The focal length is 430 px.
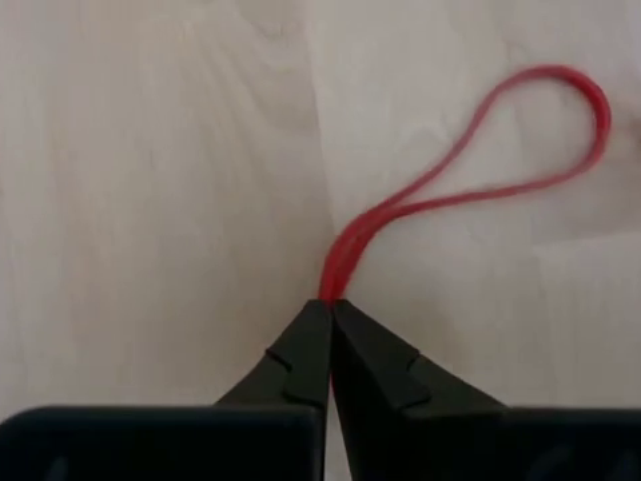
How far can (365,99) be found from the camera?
10.6 cm

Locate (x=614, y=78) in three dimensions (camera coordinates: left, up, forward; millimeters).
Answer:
(-66, 37, 104)

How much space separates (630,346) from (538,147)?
0.051 m

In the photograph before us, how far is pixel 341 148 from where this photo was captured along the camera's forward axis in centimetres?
10.7

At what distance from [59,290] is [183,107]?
60 mm

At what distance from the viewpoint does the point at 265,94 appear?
0.351ft

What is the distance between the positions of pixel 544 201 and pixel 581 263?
0.017 metres

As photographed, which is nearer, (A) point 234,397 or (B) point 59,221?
(A) point 234,397

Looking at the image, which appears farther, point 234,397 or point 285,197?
point 285,197

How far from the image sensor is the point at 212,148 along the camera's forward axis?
0.108 metres

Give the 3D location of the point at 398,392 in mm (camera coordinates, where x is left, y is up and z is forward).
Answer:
(-11, -22, 63)

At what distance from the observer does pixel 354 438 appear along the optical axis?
8.2 centimetres

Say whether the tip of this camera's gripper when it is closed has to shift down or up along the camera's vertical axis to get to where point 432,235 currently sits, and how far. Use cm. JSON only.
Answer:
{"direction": "up", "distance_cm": 2.0}

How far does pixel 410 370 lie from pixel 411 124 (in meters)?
0.061

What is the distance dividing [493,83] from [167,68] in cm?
8.0

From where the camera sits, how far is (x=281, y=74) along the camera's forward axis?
0.349ft

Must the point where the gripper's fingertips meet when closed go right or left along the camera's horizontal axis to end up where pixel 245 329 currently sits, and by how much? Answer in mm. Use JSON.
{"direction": "left", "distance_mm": 21}

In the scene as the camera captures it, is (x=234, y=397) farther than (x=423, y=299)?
No

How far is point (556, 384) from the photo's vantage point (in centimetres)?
10.7

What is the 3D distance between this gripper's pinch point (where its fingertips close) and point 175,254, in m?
0.042

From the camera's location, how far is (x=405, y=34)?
0.105m

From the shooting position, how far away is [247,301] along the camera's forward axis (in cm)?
10.9

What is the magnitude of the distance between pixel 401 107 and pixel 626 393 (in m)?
0.086

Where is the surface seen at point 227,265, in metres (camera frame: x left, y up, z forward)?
(0.024, -0.006, 0.109)

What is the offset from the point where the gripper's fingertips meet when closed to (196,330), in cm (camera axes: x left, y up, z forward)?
(3.4, -0.4, 0.1)
